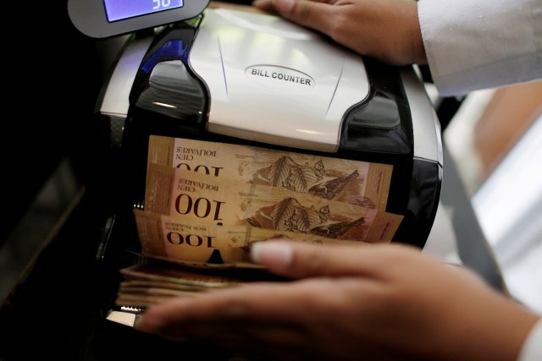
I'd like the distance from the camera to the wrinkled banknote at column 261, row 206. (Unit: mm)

The z-distance from the camera to the wrinkled banknote at column 261, row 206 is 353 millimeters.

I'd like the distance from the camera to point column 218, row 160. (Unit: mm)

The z-distance from the camera to point column 218, row 160 is 346 millimeters.

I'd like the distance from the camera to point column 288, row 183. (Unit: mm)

The z-distance from the camera to point column 288, row 183 is 349 millimeters.

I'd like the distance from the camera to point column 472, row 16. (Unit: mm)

The z-distance from the camera to point column 472, row 16 is 389 millimeters.

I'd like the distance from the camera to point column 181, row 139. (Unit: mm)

The z-distance from the camera to point column 181, row 139 is 341 millimeters.

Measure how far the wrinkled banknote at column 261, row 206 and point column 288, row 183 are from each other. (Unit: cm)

In the real scene, the wrinkled banknote at column 261, row 206 and point column 288, row 183 are separated by 2.2 centimeters, point to point.

